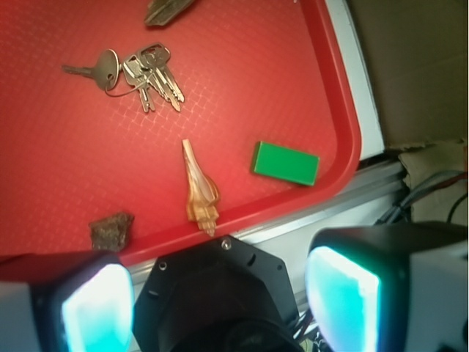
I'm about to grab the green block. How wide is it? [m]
About 0.03 m
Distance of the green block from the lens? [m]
About 0.22 m
